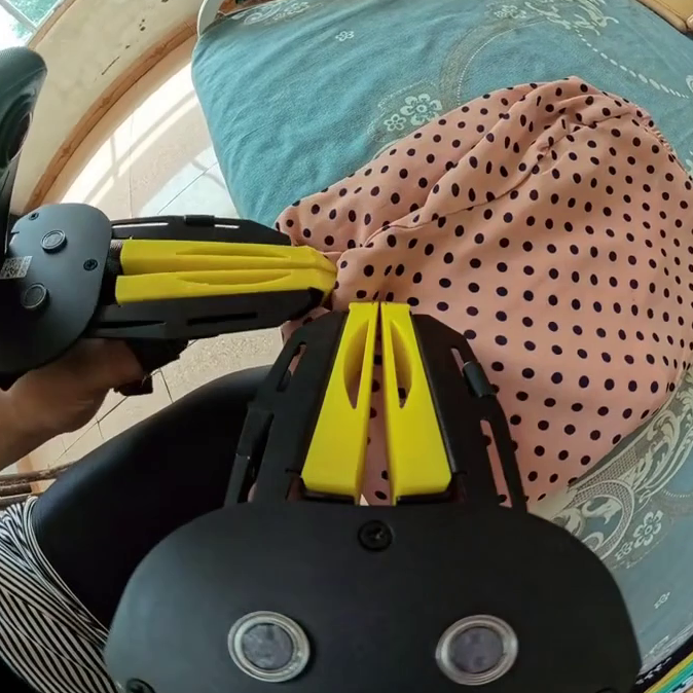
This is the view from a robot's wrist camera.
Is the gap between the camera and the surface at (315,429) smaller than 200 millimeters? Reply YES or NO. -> YES
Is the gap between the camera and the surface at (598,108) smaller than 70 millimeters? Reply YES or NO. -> NO
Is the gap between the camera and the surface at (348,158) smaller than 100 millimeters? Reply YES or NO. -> NO
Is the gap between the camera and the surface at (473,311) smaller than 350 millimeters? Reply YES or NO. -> YES
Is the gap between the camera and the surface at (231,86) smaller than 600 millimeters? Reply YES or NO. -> YES
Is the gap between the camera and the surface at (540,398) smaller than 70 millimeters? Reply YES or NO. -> NO
